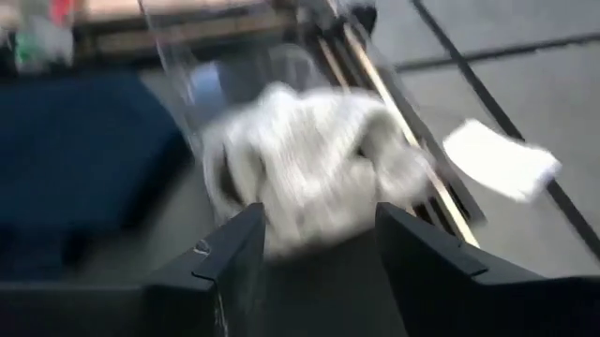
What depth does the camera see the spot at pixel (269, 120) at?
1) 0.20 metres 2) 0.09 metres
1
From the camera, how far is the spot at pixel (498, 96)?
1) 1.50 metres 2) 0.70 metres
1
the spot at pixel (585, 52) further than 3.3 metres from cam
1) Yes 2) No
2
